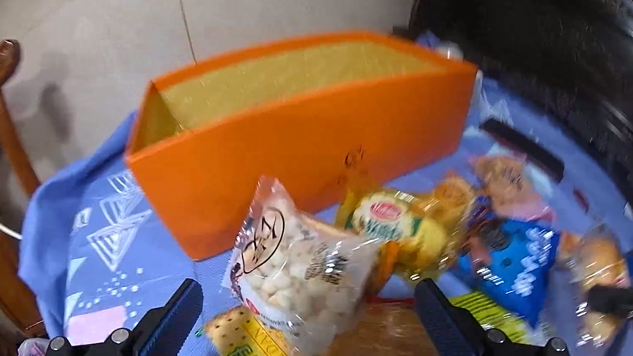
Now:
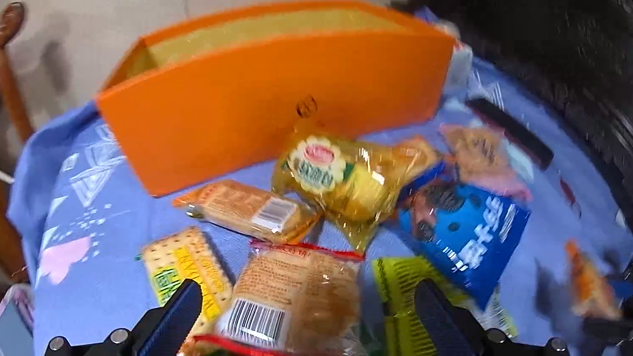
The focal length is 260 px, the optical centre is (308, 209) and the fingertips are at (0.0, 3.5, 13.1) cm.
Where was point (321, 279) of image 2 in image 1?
[404, 332]
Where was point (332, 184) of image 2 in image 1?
[401, 240]
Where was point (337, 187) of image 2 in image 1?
[406, 241]
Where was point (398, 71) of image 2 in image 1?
[433, 111]
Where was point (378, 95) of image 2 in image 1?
[415, 137]
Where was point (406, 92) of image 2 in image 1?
[438, 130]
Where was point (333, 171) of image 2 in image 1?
[401, 227]
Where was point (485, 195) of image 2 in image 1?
[523, 225]
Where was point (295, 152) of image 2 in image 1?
[359, 211]
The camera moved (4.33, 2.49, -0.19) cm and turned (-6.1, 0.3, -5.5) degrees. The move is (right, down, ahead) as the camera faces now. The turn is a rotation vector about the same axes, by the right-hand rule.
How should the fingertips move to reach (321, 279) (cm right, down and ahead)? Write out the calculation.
Same point in image 1: (404, 332)
Lens distortion: too large to triangulate
Estimated depth ≈ 14.8 cm
Right of the camera = (x - centre x) · depth / focal length = (321 - 308) · 14.8 / 260 = 0.7 cm
Down from the camera = (y - centre y) · depth / focal length = (279 - 209) · 14.8 / 260 = 4.0 cm
Offset = (right, down, depth) - fingertips = (0.7, 4.0, 14.8) - (0.0, 3.5, 13.1) = (0.7, 0.5, 1.7) cm
Would closing now pinch that exact spot? no
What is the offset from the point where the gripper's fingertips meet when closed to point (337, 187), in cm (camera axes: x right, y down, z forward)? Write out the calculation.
Same point in image 1: (406, 241)
Lens distortion: too large to triangulate
Estimated depth ≈ 16.5 cm
Right of the camera = (x - centre x) · depth / focal length = (337 - 308) · 16.5 / 260 = 1.8 cm
Down from the camera = (y - centre y) · depth / focal length = (187 - 209) · 16.5 / 260 = -1.4 cm
Offset = (right, down, depth) - fingertips = (1.8, -1.4, 16.5) - (0.0, 3.5, 13.1) = (1.8, -4.9, 3.4) cm
Would closing now pinch that exact spot? no
